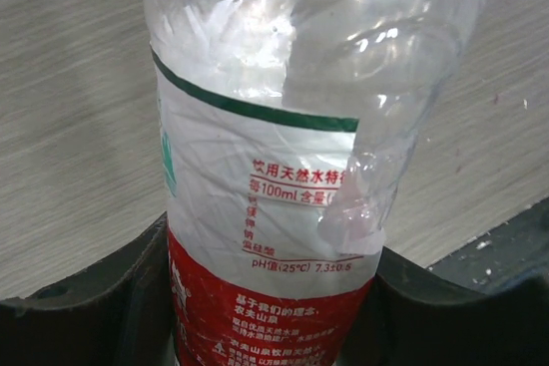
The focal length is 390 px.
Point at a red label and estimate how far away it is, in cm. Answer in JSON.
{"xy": [255, 348], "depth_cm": 8.2}
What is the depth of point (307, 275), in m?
0.07
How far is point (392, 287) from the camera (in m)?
0.07
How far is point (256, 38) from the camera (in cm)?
6.3
